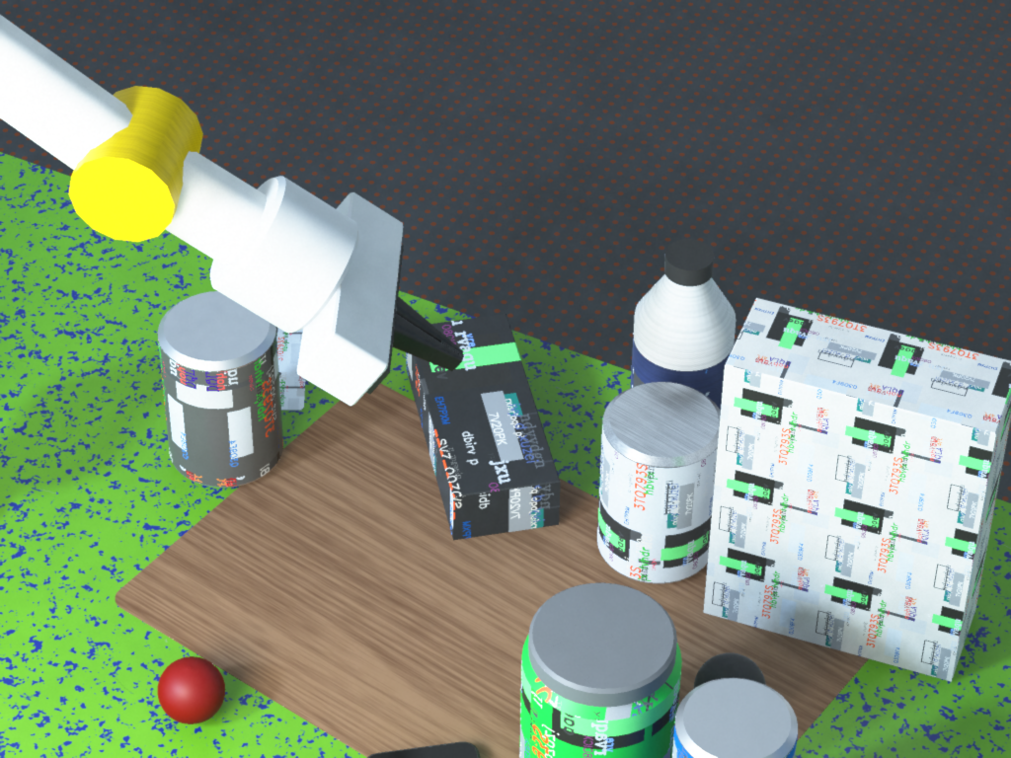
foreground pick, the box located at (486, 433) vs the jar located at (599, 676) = the jar
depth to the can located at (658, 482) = 1.7 m
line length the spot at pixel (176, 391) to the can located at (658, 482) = 0.3 m
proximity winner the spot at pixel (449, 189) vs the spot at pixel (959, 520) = the spot at pixel (959, 520)
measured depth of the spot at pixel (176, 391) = 1.7 m
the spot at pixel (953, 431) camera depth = 1.6 m
